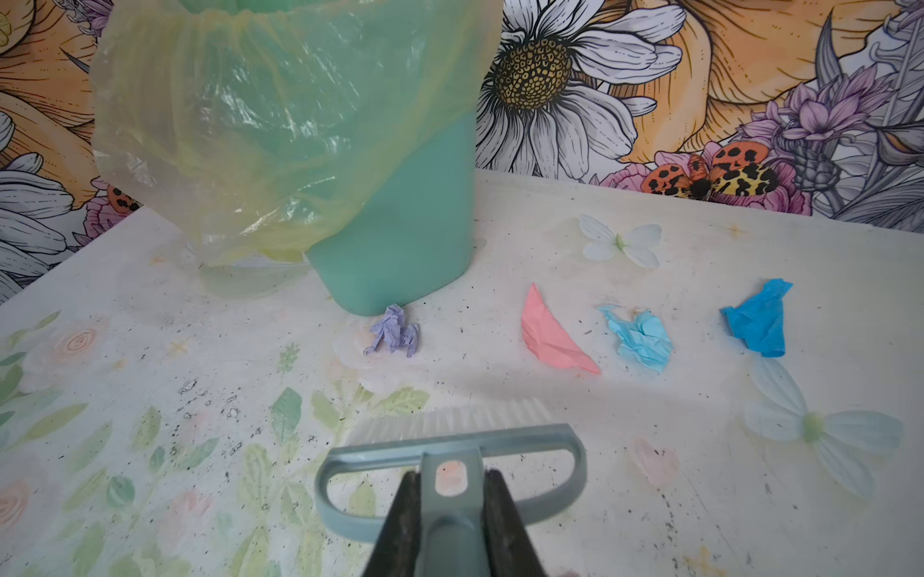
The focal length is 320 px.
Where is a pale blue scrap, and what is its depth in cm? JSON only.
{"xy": [643, 337], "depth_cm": 31.2}
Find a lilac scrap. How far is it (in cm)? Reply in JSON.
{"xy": [394, 335], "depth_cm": 33.6}
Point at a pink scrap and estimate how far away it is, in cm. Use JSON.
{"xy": [550, 335], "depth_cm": 34.3}
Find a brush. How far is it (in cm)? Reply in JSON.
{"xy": [449, 439], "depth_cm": 10.3}
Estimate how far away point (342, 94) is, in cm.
16.3
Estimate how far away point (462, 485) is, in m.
0.083
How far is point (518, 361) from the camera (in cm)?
33.1
